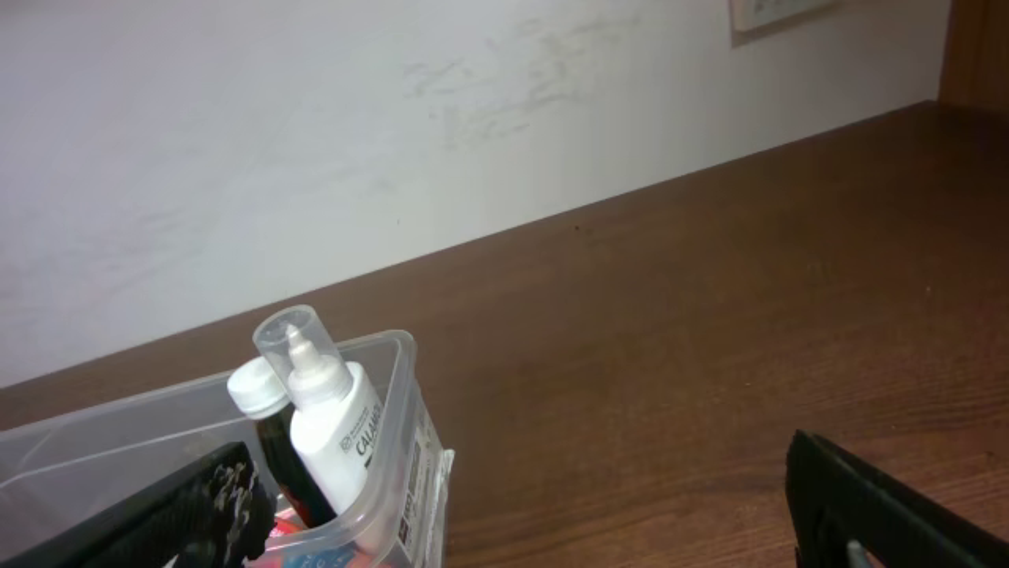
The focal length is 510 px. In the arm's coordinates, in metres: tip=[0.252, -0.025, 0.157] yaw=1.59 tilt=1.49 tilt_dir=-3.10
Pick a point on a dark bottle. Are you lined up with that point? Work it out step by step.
Dark bottle: pixel (260, 399)
Spot straight below the gripper: below the image
Error right in the image ≈ -0.145 m
Error up in the image ≈ 0.130 m
Image right, in the arm's axes = (cos(yaw), sin(yaw)) = (cos(1.59), sin(1.59)) = (-0.019, 1.000)
Image up, in the arm's axes = (-sin(yaw), cos(yaw)) = (-1.000, -0.019)
Move = error right * image right + error up * image up = -0.145 * (-0.019, 1.000) + 0.130 * (-1.000, -0.019) = (-0.127, -0.147) m
Goal = tip + move = (0.252, -0.025) + (-0.127, -0.147) = (0.125, -0.172) m
Distance to move = sqrt((-0.127)^2 + (-0.147)^2) = 0.194 m
Lined up (within 0.02 m)? 0.194 >= 0.02, so no
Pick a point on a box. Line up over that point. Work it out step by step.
Box: pixel (82, 458)
Spot straight below the gripper: below the image
Error right in the image ≈ -0.316 m
Error up in the image ≈ 0.167 m
Image right, in the arm's axes = (cos(yaw), sin(yaw)) = (cos(1.59), sin(1.59)) = (-0.019, 1.000)
Image up, in the arm's axes = (-sin(yaw), cos(yaw)) = (-1.000, -0.019)
Move = error right * image right + error up * image up = -0.316 * (-0.019, 1.000) + 0.167 * (-1.000, -0.019) = (-0.161, -0.319) m
Goal = tip + move = (0.252, -0.025) + (-0.161, -0.319) = (0.091, -0.344) m
Distance to move = sqrt((-0.161)^2 + (-0.319)^2) = 0.357 m
Already lined up (within 0.02 m)? 0.357 >= 0.02, so no
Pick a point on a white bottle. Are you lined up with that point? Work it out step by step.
White bottle: pixel (338, 415)
Spot straight below the gripper: below the image
Error right in the image ≈ -0.102 m
Error up in the image ≈ 0.116 m
Image right, in the arm's axes = (cos(yaw), sin(yaw)) = (cos(1.59), sin(1.59)) = (-0.019, 1.000)
Image up, in the arm's axes = (-sin(yaw), cos(yaw)) = (-1.000, -0.019)
Move = error right * image right + error up * image up = -0.102 * (-0.019, 1.000) + 0.116 * (-1.000, -0.019) = (-0.114, -0.104) m
Goal = tip + move = (0.252, -0.025) + (-0.114, -0.104) = (0.138, -0.129) m
Distance to move = sqrt((-0.114)^2 + (-0.104)^2) = 0.154 m
Lined up (within 0.02 m)? 0.154 >= 0.02, so no
